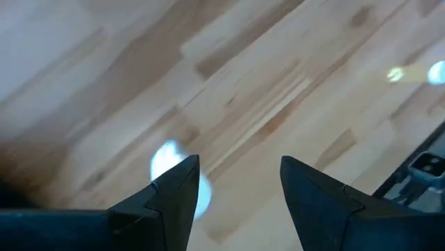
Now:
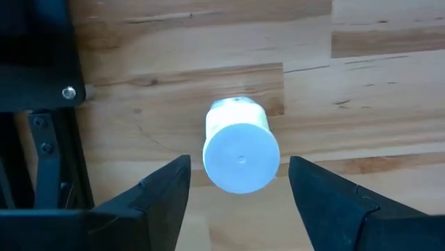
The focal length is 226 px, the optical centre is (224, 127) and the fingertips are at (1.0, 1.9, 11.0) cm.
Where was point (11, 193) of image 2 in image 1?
out of view
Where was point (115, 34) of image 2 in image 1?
[47, 166]
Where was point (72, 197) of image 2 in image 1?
out of view
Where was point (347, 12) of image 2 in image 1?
[194, 48]
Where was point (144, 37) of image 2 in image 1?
[71, 153]
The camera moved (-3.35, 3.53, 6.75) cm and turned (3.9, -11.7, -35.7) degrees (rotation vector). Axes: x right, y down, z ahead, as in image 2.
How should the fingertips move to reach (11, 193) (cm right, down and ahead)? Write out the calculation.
Match in image 1: out of view, so can't triangulate
Depth: about 18.8 cm
Right of the camera: about -17.9 cm
Down from the camera: about 5.5 cm
Offset = (right, down, depth) - fingertips = (-17.9, 5.5, 18.8) - (1.0, 1.9, 11.0) = (-18.9, 3.6, 7.8) cm
Between the fingers? no
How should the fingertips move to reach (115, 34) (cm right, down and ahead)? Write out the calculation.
Match in image 1: (47, 166)
Lens distortion: small
With the camera's turn undone = (47, 166) rotated by (-3.9, 11.7, 35.7) degrees = (115, 91)
Shift in y = 91 - 34 = 57 px
Pixels from centre = 91 - 127 = -36 px
Depth = (focal length * move down - pixels from centre * move ahead) / shift = (226 * 3.53 - (-36) * 6.75) / 57 = (797.78 - (-243)) / 57 = 1040.78 / 57 = 18.3 cm
Right of the camera: about -8.9 cm
Down from the camera: about -7.6 cm
Offset = (right, down, depth) - fingertips = (-8.9, -7.6, 18.3) - (1.0, 1.9, 11.0) = (-9.9, -9.5, 7.3) cm
Between the fingers? no
